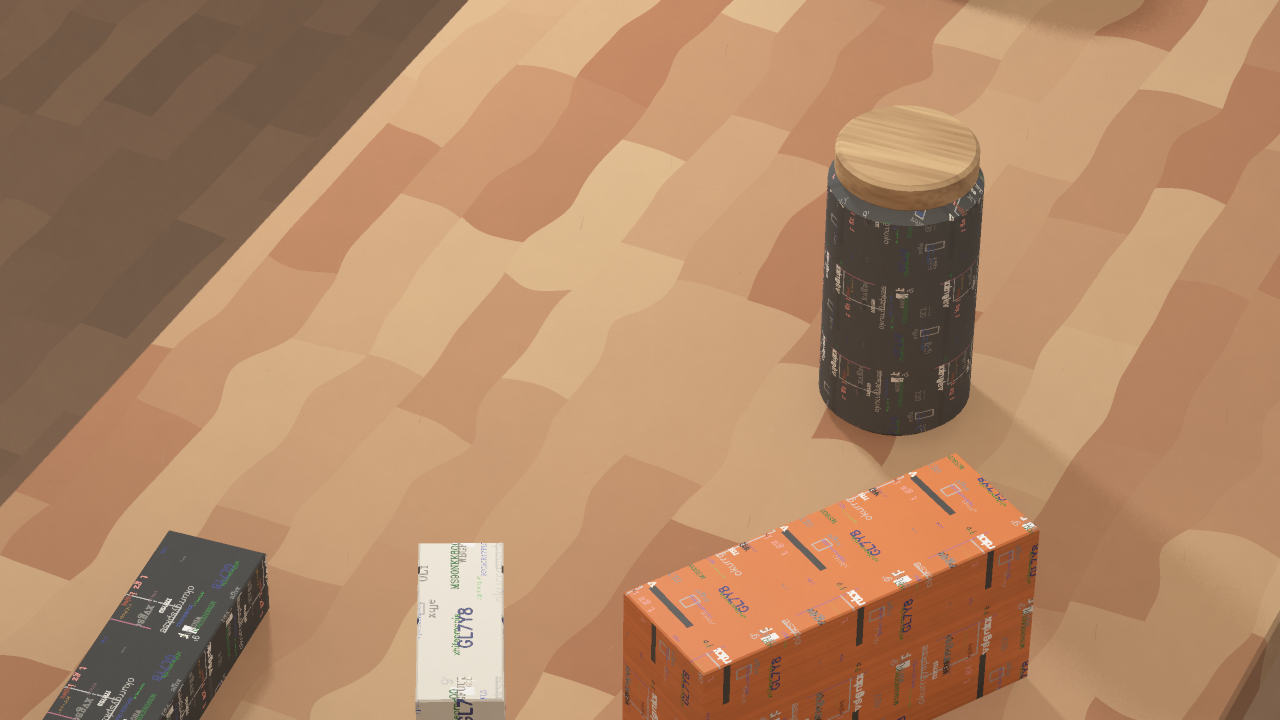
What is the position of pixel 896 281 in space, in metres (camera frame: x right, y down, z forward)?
(0.121, -0.037, 2.116)

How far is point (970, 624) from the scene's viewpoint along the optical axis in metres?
2.001

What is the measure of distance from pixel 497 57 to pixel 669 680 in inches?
22.85

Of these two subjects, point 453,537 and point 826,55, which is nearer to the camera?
point 453,537

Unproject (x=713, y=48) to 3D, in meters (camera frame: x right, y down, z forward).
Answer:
(0.040, -0.170, 2.441)

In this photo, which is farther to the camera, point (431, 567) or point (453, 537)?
point (453, 537)

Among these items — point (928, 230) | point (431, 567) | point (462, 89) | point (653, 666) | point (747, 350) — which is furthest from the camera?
point (462, 89)

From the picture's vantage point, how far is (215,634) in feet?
6.612

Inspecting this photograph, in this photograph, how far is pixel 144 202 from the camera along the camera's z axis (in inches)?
151.46

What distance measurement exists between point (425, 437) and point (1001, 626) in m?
0.324

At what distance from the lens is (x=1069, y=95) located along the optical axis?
2.409m

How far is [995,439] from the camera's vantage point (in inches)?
85.88

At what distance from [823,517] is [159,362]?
0.398 metres

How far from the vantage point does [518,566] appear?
82.86 inches

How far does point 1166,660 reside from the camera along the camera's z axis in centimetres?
205.8

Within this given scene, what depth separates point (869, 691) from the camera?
198.6 cm

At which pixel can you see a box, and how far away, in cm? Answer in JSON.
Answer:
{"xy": [844, 611], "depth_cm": 194.7}

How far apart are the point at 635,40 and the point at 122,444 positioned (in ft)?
1.405
